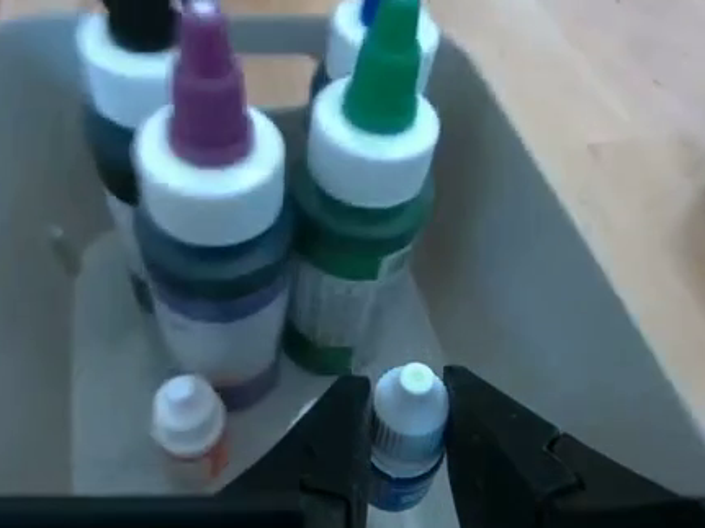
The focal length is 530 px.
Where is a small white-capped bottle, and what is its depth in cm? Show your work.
Position in the image: (190, 419)
Edges: (151, 433), (224, 433)
Apparent span = 224 − 151 = 73 px
Real span ≈ 1.8 cm
Distance from the camera = focal length × real span ÷ apparent span = 530 × 1.8 ÷ 73 = 13.1 cm
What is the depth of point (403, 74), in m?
0.096
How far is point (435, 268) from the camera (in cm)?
20.1
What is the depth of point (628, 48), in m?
0.358
